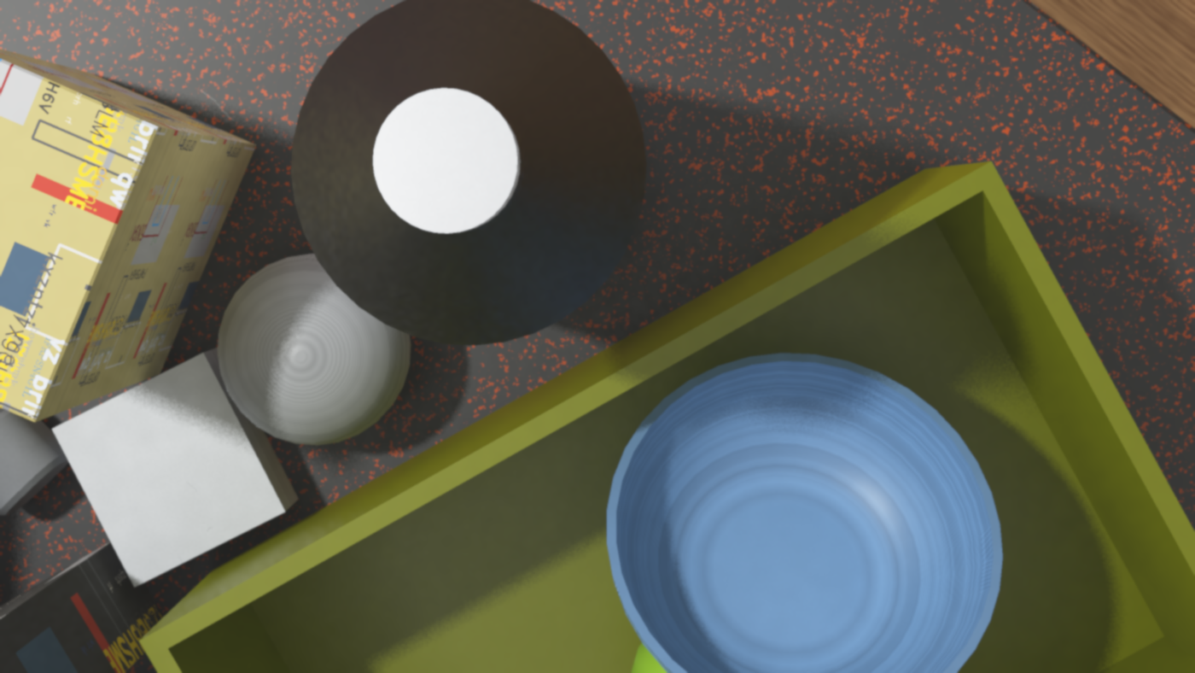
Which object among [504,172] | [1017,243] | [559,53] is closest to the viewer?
[504,172]

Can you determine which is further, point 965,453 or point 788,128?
point 788,128

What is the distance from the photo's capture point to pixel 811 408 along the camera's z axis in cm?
67.6

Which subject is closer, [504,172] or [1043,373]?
[504,172]

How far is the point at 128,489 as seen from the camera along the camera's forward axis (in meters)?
0.699

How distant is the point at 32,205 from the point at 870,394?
0.279 metres

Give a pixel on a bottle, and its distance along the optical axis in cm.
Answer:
[469,168], 41.3 cm

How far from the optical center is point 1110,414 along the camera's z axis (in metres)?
0.609

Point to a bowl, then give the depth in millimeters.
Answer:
(802, 525), 675 millimeters

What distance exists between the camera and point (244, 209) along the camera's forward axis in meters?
0.724

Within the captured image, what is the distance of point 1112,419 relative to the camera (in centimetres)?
60.9

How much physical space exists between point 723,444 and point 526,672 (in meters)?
0.125

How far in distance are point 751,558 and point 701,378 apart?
6.5 cm

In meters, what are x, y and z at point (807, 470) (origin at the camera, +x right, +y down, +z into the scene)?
(0.072, 0.046, 0.682)

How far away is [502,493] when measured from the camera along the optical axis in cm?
72.8

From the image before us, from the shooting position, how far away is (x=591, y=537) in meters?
0.729

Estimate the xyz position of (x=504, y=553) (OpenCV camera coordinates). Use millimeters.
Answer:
(-34, 80, 729)

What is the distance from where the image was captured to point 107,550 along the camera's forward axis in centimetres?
71.4

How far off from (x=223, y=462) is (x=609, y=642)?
0.512 feet
